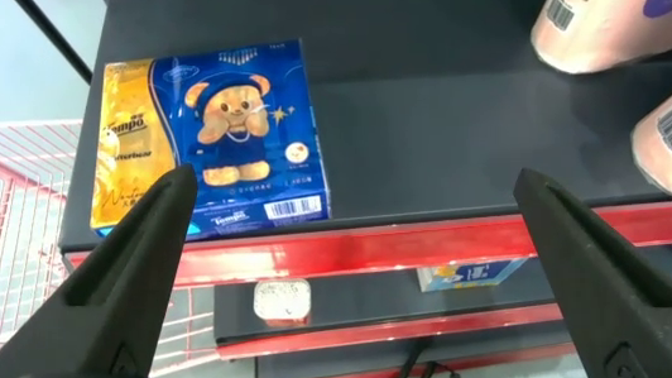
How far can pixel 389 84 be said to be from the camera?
14.51 inches

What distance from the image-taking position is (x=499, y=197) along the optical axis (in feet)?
1.041

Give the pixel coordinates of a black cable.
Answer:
(408, 369)

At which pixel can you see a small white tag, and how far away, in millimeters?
(281, 300), 600 millimeters

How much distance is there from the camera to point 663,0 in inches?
12.26

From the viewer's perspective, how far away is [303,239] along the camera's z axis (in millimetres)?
301

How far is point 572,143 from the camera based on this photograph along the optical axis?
34.0 centimetres

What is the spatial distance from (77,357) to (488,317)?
72.9 cm

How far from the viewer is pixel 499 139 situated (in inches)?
13.43

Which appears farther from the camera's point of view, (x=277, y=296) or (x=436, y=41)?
(x=277, y=296)

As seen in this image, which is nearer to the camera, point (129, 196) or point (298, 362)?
point (129, 196)

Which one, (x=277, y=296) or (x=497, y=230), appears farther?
(x=277, y=296)

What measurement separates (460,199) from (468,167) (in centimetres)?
3.0

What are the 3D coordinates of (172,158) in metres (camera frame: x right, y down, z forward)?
(-0.111, -0.021, 0.277)

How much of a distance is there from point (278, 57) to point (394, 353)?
903 mm

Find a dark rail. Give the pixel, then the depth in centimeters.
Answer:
(354, 320), 67.9 centimeters

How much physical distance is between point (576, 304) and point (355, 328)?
620 millimetres

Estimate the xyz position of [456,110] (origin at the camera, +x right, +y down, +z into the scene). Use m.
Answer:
(0.103, -0.067, 0.355)

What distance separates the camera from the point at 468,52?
0.387 metres

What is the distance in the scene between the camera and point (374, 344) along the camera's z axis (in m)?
1.040
